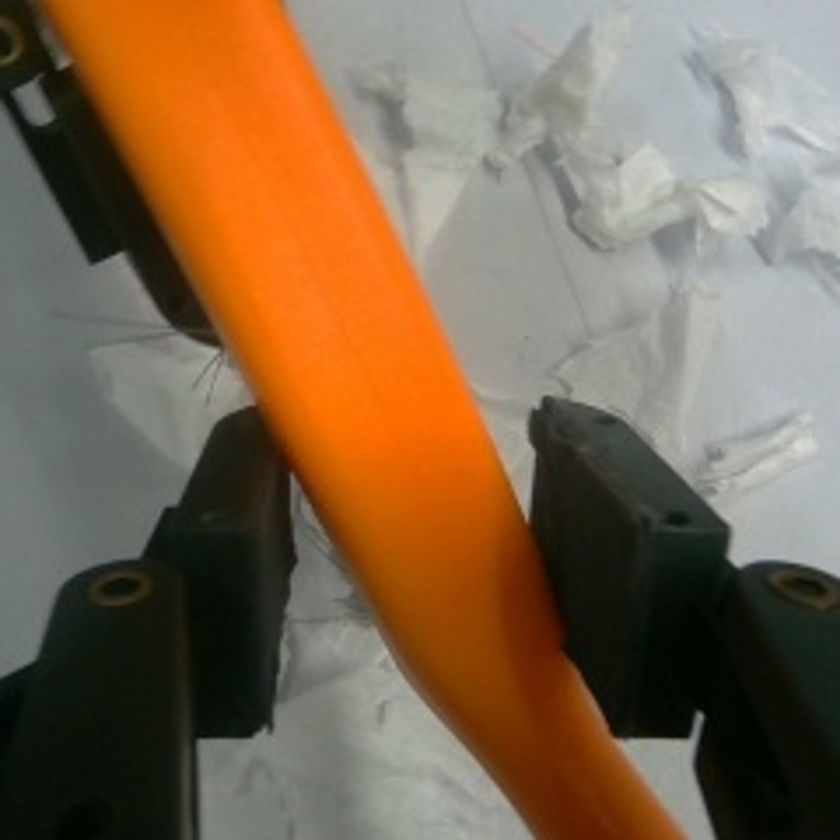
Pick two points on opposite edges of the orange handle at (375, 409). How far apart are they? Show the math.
True size ≈ 2.2 cm
Edge pixels: (288, 455), (456, 368)
Apparent size = √((456 - 288)² + (455 - 368)²) = 189 px
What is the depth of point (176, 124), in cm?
8.1
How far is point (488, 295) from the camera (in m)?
0.209
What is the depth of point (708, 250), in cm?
22.1
